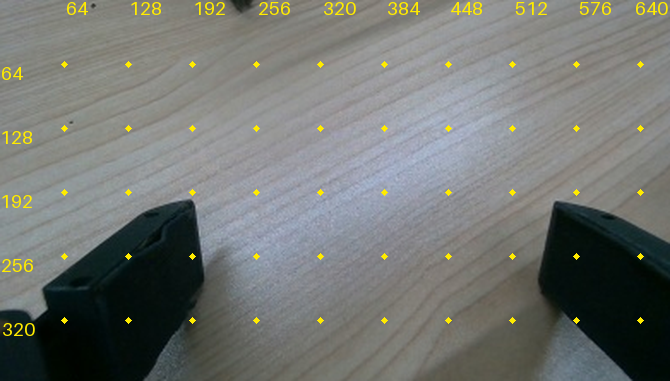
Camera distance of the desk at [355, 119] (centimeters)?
12.2 centimetres
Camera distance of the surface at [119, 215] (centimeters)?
10.6 centimetres
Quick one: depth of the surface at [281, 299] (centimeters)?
9.5 centimetres
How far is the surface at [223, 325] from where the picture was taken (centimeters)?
9.2 centimetres
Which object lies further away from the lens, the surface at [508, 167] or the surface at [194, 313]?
the surface at [508, 167]
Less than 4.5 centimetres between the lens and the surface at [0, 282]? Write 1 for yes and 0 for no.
0
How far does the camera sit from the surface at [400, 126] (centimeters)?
12.1 centimetres
